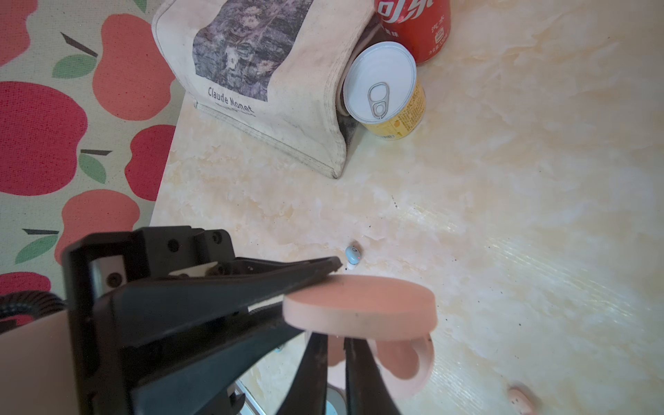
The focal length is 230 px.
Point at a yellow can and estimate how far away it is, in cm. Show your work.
Location: (384, 92)
Edge pixels: (345, 103), (418, 82)
Size in the image = √((418 − 345)² + (103 − 82)²) = 76 px
Real size ≈ 7.1 cm
Depth = focal length × real size / size in the image = 230 × 7.1 / 76 = 21.5 cm
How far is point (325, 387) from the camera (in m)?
0.071
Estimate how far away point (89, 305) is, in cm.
8.5
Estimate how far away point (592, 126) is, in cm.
19.9
